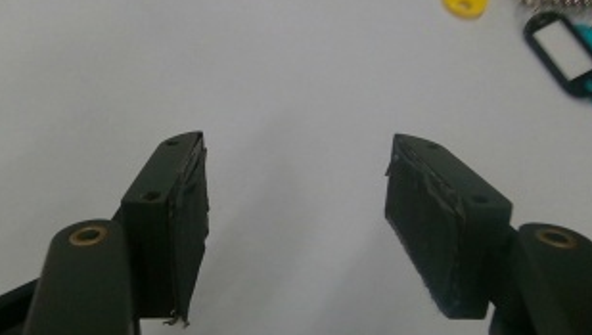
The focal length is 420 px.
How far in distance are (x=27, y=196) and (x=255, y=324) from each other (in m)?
0.090

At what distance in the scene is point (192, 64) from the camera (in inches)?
6.66

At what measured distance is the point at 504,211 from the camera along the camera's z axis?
0.077 meters

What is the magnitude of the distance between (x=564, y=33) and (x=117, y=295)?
0.734ft

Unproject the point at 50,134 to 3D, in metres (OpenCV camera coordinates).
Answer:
(-0.091, -0.012, 0.148)

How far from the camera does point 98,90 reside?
0.516ft

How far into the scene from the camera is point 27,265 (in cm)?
13.1

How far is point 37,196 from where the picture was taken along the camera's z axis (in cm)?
13.9

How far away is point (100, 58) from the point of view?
0.162 metres

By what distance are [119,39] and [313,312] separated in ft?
0.432

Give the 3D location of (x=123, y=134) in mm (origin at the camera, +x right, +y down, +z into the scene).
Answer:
(-65, -12, 153)

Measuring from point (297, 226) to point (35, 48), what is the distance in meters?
0.125

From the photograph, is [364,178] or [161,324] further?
[364,178]

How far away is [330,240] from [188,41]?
0.329ft

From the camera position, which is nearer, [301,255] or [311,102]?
[301,255]

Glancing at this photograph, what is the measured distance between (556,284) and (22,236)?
149 mm

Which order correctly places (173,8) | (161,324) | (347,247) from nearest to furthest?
(161,324) → (347,247) → (173,8)

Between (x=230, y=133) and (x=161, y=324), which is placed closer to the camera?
(x=161, y=324)

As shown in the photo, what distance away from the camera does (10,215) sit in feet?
0.444

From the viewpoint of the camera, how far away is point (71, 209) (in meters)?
0.140

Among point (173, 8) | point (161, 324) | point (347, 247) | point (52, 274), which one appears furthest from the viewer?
point (173, 8)

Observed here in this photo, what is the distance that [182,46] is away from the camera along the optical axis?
0.171 m

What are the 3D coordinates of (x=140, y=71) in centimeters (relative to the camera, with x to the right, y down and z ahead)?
(-6.2, -3.8, 16.4)
